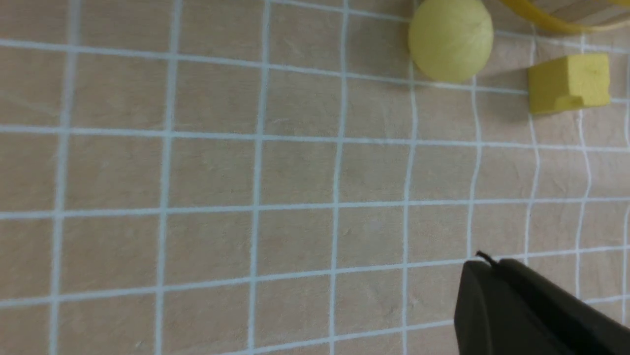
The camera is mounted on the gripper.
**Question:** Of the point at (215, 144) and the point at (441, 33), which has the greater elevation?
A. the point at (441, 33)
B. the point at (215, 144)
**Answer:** A.

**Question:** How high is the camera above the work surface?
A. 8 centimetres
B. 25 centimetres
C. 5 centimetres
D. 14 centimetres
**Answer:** B.

